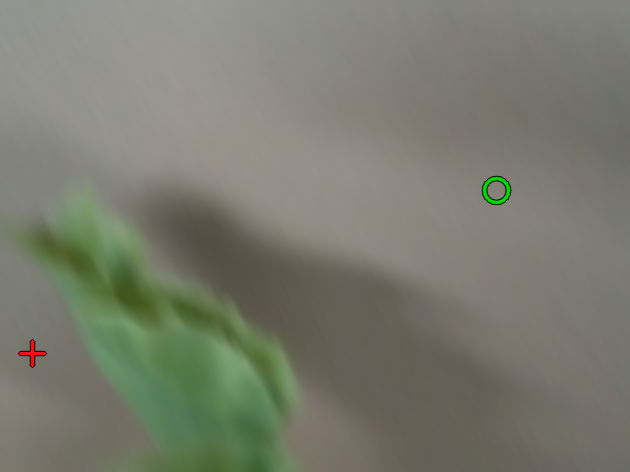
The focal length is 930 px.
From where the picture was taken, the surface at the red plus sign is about 21.9 centimetres away.
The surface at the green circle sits 19.3 centimetres from the camera.
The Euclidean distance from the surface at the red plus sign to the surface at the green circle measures 11.4 centimetres.
